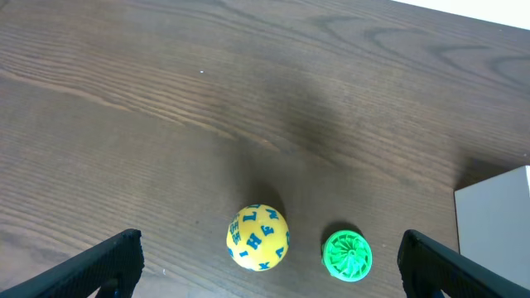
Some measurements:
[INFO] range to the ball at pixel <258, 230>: 25.5 centimetres.
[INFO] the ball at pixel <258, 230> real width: 6.2 centimetres.
